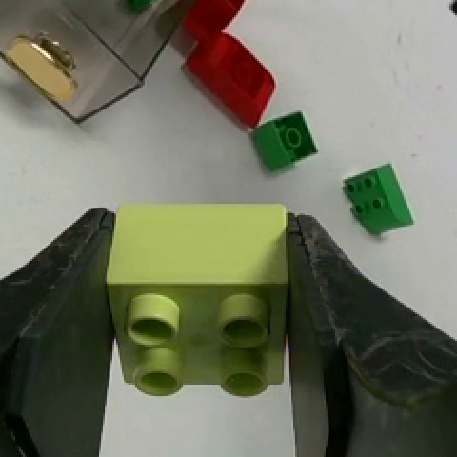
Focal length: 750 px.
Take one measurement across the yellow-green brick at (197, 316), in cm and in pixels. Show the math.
True size ≈ 3.6 cm
Opposite edges: (197, 204), (197, 383)
Apparent size = 383 − 204 = 179 px
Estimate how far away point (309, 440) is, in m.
0.096
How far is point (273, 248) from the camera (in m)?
0.133
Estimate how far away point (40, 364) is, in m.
0.083
